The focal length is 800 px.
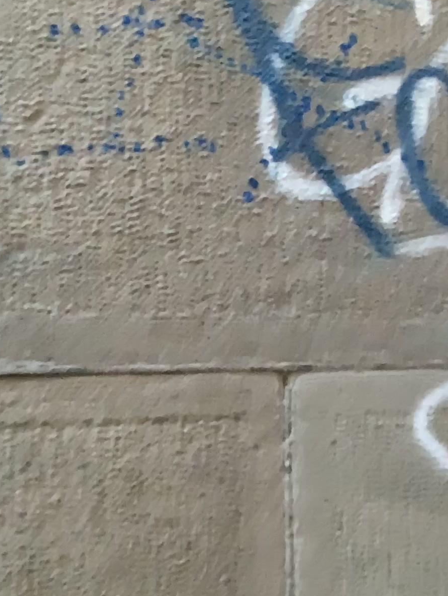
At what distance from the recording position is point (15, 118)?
1053 mm

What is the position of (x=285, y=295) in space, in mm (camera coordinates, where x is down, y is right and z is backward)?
(-3, 87, -1151)

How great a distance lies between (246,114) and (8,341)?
1.51 feet

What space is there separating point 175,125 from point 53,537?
581 millimetres

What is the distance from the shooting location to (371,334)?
3.90ft

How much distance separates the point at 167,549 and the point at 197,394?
21 centimetres

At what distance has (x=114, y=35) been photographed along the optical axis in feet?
3.58

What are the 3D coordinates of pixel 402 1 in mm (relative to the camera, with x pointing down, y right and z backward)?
(-450, 269, -1210)

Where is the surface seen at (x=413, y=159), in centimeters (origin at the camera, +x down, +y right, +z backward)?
(-21, 29, -121)

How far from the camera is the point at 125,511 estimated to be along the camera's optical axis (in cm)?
108

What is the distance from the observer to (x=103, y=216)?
1.08 m

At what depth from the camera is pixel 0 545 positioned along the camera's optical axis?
1030 mm

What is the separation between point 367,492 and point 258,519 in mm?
171

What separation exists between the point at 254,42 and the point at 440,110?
307 millimetres

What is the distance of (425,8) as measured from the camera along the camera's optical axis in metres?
1.22

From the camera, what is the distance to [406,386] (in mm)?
1201

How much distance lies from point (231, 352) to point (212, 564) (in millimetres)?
294

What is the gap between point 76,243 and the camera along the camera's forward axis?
3.51ft
